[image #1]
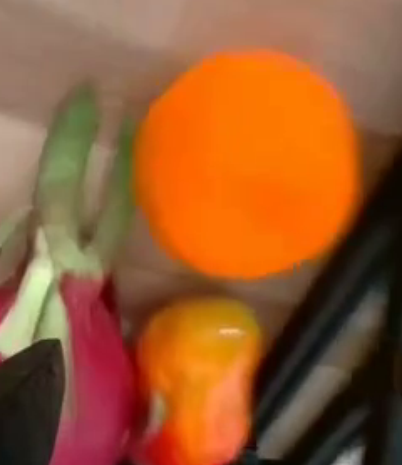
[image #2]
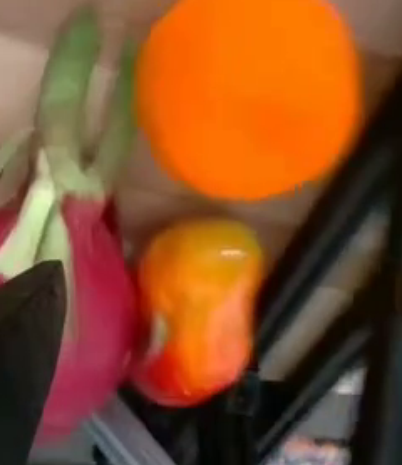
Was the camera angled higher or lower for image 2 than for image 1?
lower
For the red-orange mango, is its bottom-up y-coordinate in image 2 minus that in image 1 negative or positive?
positive
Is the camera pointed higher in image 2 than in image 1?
no
